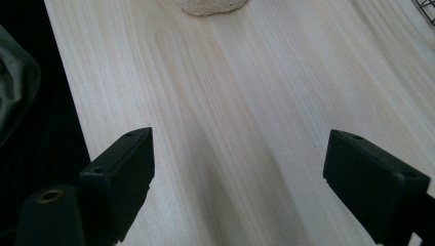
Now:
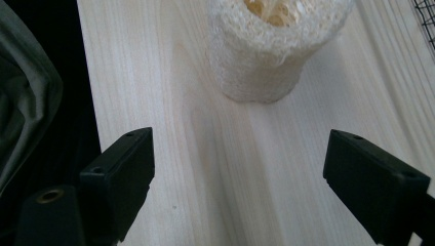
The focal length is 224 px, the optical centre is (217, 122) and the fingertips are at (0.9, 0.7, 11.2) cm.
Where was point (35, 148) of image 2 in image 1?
[17, 131]
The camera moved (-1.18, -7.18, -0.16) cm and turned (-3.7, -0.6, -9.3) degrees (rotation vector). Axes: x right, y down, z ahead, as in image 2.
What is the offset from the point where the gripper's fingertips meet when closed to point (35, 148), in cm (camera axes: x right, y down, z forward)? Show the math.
Same point in image 1: (17, 131)
Lens distortion: small
Corrected for the turn = (17, 131) rotated by (3.7, 0.6, 9.3) degrees = (23, 84)
Parallax in y = 84 − 148 = -64 px
Pixels from centre = 84 − 122 = -38 px
Depth = (focal length × move down − pixels from centre × move ahead) ÷ parallax = (224 × (-7.18) − (-38) × (-0.16)) ÷ (-64) = (-1608.32 − 6.08) ÷ (-64) = -1614.4 ÷ (-64) = 25.2 cm
Right of the camera ≈ -20.7 cm
Down from the camera ≈ 2.9 cm
Offset = (right, down, depth) − fingertips = (-20.7, 2.9, 25.2) − (0.9, 0.7, 11.2) = (-21.6, 2.2, 14.0) cm
Between the fingers? no
